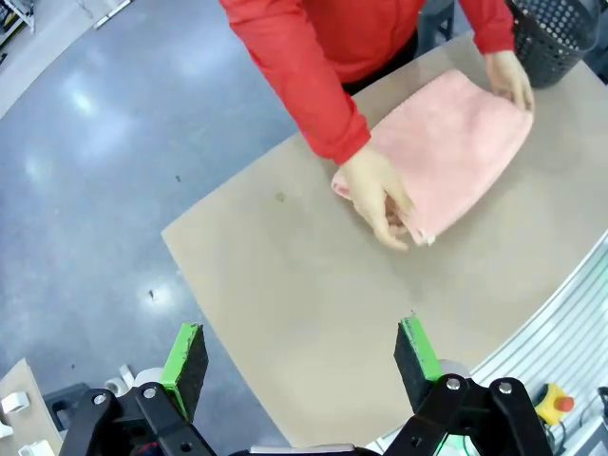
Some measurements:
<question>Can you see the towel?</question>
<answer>yep</answer>
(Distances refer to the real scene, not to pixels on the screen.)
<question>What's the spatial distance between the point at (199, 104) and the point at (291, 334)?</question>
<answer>approximately 1639 mm</answer>
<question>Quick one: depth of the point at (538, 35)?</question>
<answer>approximately 501 mm</answer>
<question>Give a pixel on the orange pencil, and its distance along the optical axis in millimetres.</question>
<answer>no orange pencil in view</answer>
